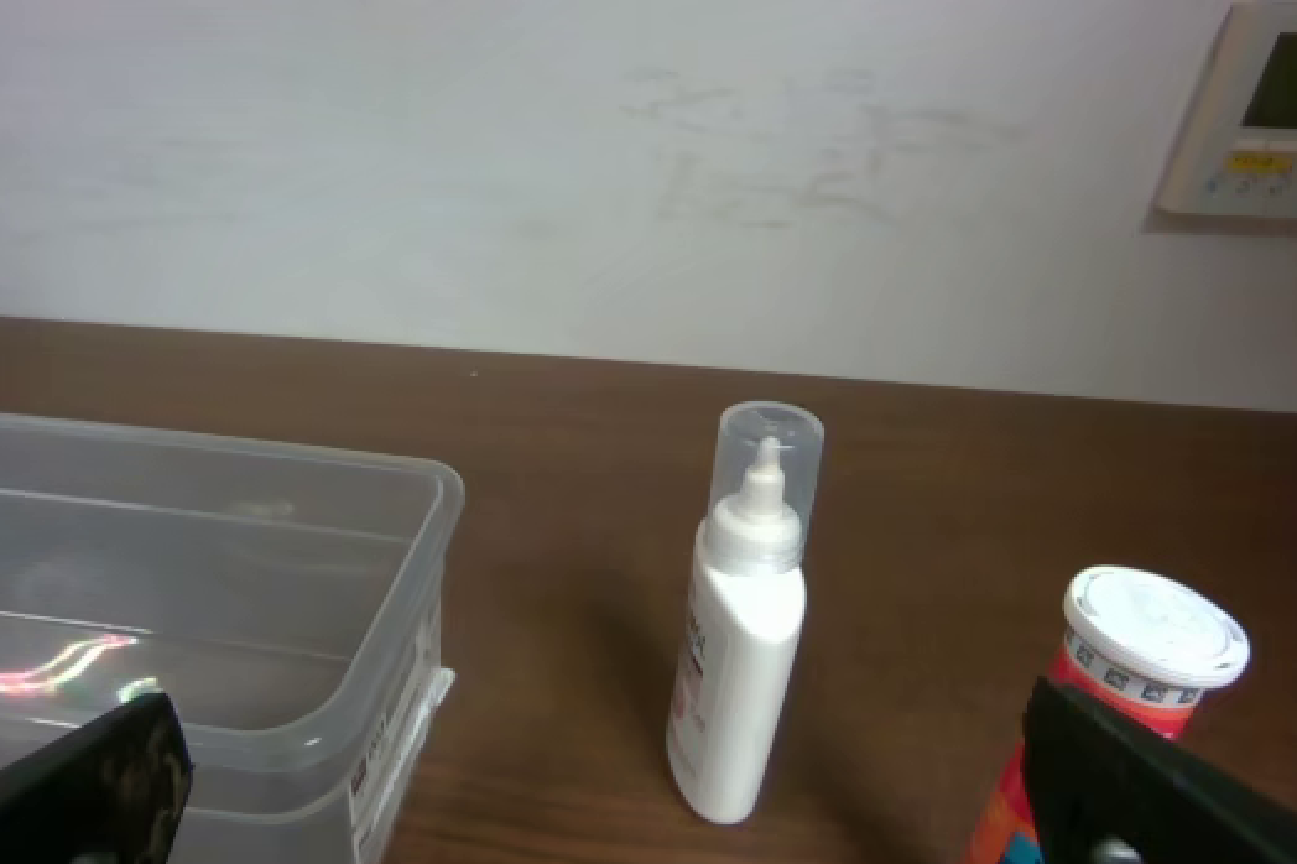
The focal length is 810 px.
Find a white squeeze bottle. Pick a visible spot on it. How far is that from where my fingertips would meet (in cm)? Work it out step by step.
Where the fingertips would meet: at (570, 738), depth: about 9.5 cm
White squeeze bottle: at (746, 583), depth: about 23.7 cm
Ahead = object depth - fingertip depth = 23.7 - 9.5 = 14.2 cm
Right of the fingertips: about 5.2 cm
Down from the fingertips: about 0.6 cm
Total distance = sqrt(ahead^2 + right^2 + down^2) = sqrt(14.2^2 + 5.2^2 + 0.6^2) = 15.1 cm
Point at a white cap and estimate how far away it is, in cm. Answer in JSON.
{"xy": [1149, 622], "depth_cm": 17.1}
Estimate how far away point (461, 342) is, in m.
0.64
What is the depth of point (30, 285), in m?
0.65
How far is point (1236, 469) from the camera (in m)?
0.52
